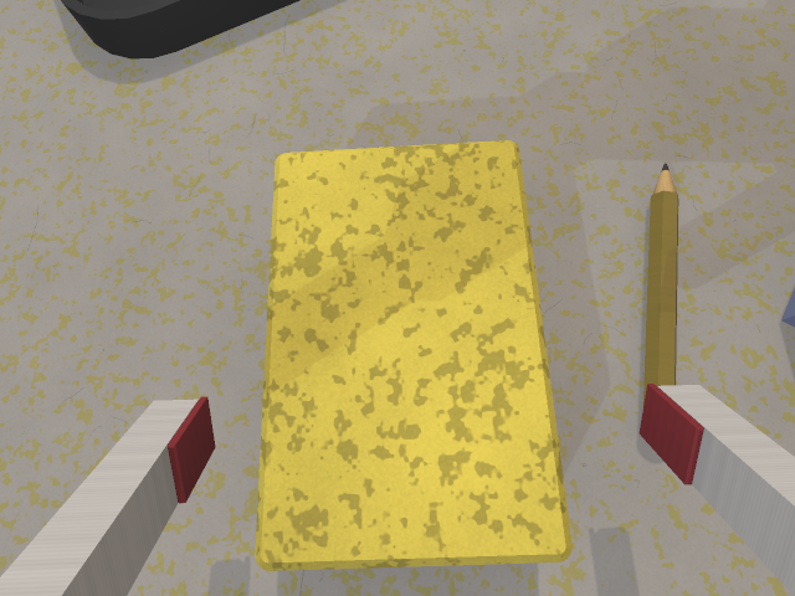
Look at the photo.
Tell me the along-axis distance from the gripper's tips to the pencil seen at (x=662, y=284). Give it in centimetres. Answer in a sentence. In the pointing direction, the distance still to close between the jaws and the pencil seen at (x=662, y=284) is 5 cm.
In image space from the wrist cam, does the gripper go up or down toward the pencil seen at (x=662, y=284)? Answer in a sentence. To face the pencil seen at (x=662, y=284) head-on, the arm should shift in its camera frame up.
From the wrist cam's point of view, where is the spot at pixel (x=685, y=278) relative to the gripper's aim, horizontally and vertically, in centimetres? Answer in a sentence. Aiming the tool tip at the spot at pixel (x=685, y=278) without moving forward requires 9 cm to the right and 1 cm up.
What three-part shift, in the hand's frame, reaches the spot at pixel (x=419, y=260), in centimetres? Answer in a sentence. The gripper-frame move from the fingertips to the spot at pixel (x=419, y=260) is 0 cm to the left, 3 cm up and 3 cm forward.
How big is the sideways gap from the hand to the pencil seen at (x=662, y=284), and which way, in centimetres? Answer in a sentence. The left/right displacement of the pencil seen at (x=662, y=284) relative to the tool tip is 8 cm to the right.
What's the remaining forward stroke to the spot at pixel (x=685, y=278), in centimetres? Answer in a sentence. Along where the gripper points, the separation between its tips and the spot at pixel (x=685, y=278) is 6 cm.
